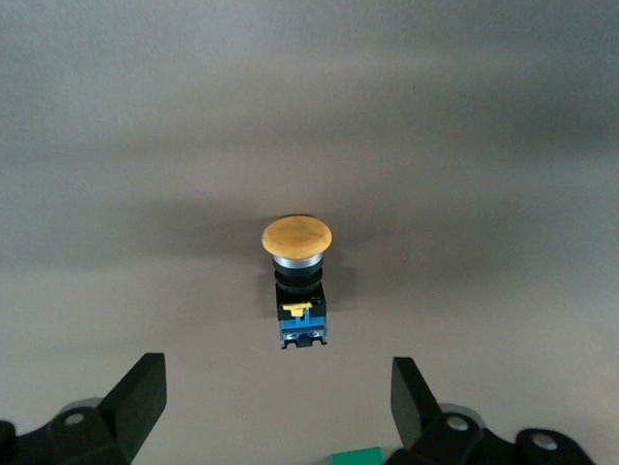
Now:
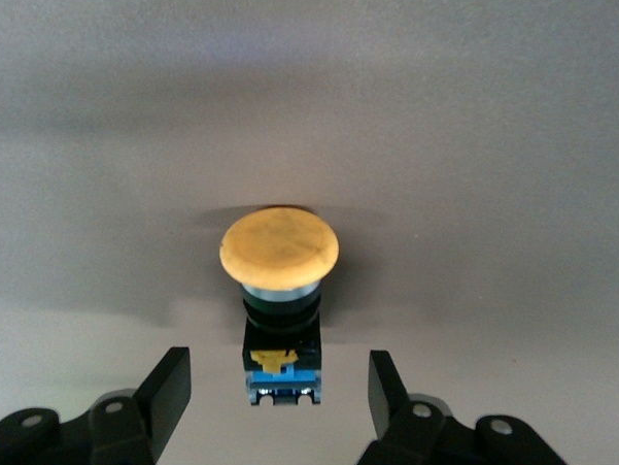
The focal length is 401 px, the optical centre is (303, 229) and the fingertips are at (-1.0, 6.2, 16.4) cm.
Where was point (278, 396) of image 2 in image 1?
[299, 340]
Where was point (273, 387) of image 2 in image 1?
[296, 332]
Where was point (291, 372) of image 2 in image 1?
[308, 319]
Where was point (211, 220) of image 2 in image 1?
[250, 227]
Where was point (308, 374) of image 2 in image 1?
[318, 320]
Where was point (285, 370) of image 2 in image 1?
[304, 318]
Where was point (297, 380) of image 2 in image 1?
[311, 326]
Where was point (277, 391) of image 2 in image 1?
[298, 336]
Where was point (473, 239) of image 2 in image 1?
[413, 229]
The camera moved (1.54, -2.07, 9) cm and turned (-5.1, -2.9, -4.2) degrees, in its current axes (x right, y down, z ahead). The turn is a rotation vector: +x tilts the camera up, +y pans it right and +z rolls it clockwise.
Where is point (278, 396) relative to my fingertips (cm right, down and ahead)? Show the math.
Match in image 1: (299, 340)
Lens distortion: small
With the camera's turn undone = (299, 340) rotated by (5.1, 2.9, 4.2) degrees = (313, 303)
Parallax in y = 303 - 396 = -93 px
Pixels from centre = 303 - 229 = 74 px
Depth = (focal length · move down - pixels from centre · move ahead) / parallax = (401 · (-2.07) - 74 · 9) / (-93) = (-830.07 - 666) / (-93) = -1496.07 / (-93) = 16.1 cm
Right of the camera = (x - centre x) · depth / focal length = (278 - 303) · 16.1 / 401 = -1.0 cm
Down from the camera = (y - centre y) · depth / focal length = (396 - 229) · 16.1 / 401 = 6.7 cm
Offset = (right, down, depth) - fingertips = (-1.0, 6.7, 16.1) - (-1.0, 6.2, 16.4) = (0.0, 0.5, -0.3) cm
Is that point where the fingertips would close? yes
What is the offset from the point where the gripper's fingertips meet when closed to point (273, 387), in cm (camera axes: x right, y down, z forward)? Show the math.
Match in image 1: (296, 332)
Lens distortion: small
With the camera's turn undone = (296, 332) rotated by (5.1, 2.9, 4.2) degrees = (310, 295)
Parallax in y = 295 - 387 = -92 px
Pixels from centre = 295 - 229 = 66 px
Depth = (focal length · move down - pixels from centre · move ahead) / parallax = (401 · (-2.07) - 66 · 9) / (-92) = (-830.07 - 594) / (-92) = -1424.07 / (-92) = 15.5 cm
Right of the camera = (x - centre x) · depth / focal length = (273 - 303) · 15.5 / 401 = -1.2 cm
Down from the camera = (y - centre y) · depth / focal length = (387 - 229) · 15.5 / 401 = 6.1 cm
Offset = (right, down, depth) - fingertips = (-1.2, 6.1, 15.5) - (-1.0, 6.2, 16.4) = (-0.2, -0.1, -0.9) cm
Is that point where the fingertips would close? yes
